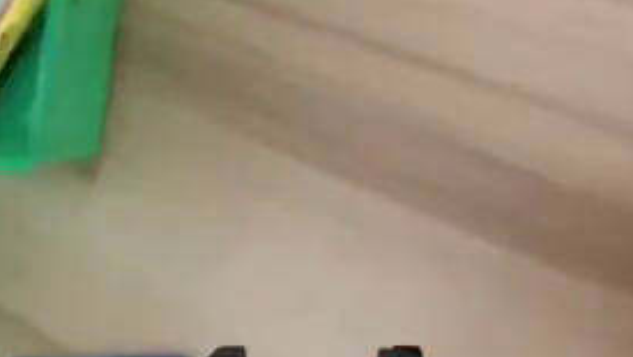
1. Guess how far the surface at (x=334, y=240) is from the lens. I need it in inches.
11.2 inches
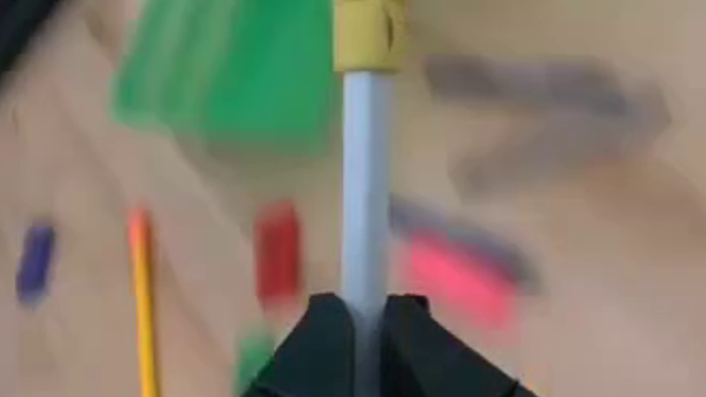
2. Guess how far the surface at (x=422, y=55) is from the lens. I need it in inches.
13.5 inches
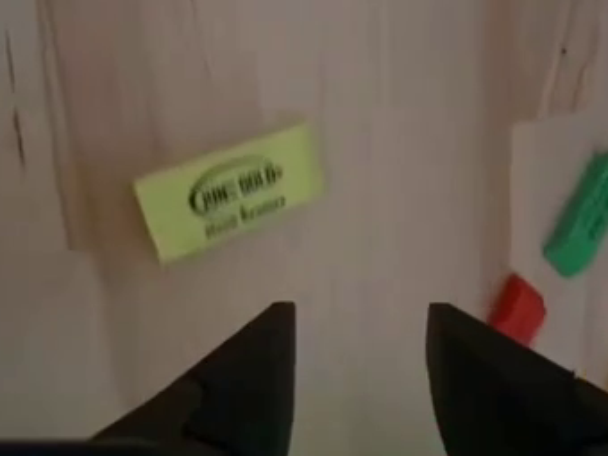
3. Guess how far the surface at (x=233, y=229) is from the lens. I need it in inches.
5.7 inches
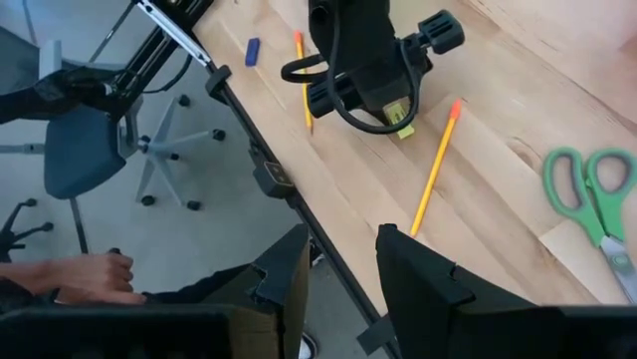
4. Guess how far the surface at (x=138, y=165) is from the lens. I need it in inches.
80.4 inches
